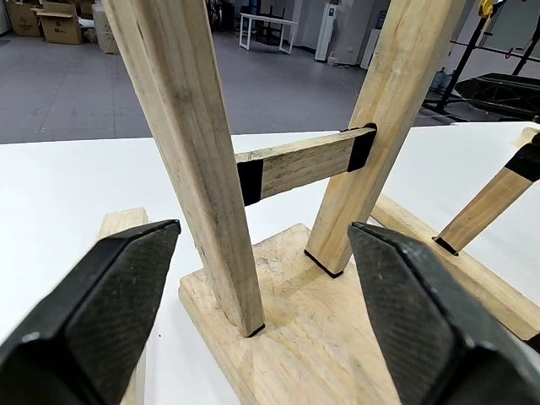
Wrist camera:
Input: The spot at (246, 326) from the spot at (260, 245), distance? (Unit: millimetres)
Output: 86
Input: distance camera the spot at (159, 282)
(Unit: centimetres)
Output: 8.3
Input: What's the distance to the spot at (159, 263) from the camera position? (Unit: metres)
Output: 0.083
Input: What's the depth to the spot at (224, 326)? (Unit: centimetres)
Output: 16.9
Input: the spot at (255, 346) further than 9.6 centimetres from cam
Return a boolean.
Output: True
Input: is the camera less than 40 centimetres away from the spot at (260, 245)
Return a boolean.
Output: True
